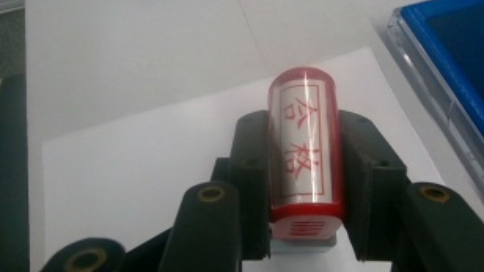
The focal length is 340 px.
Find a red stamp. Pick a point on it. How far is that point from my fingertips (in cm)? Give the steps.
Where the fingertips would meet: pixel (298, 140), depth ~ 11.2 cm
Red stamp: pixel (305, 148), depth ~ 7.9 cm
Ahead = object depth - fingertip depth = 7.9 - 11.2 = -3.3 cm
Right of the fingertips ~ -0.1 cm
Down from the fingertips ~ 0.0 cm
Distance = sqrt(ahead**2 + right**2 + down**2) = sqrt((-3.3)**2 + (-0.1)**2 + 0.0**2) = 3.3 cm
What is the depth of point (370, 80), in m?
0.153
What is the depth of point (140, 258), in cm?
6.2
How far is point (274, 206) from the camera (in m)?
0.078
